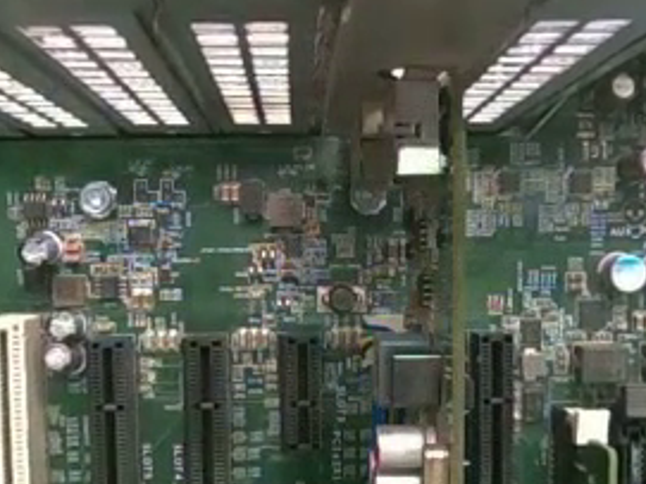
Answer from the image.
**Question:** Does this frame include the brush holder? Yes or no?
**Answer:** no

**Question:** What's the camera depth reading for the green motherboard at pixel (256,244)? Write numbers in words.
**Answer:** eight inches

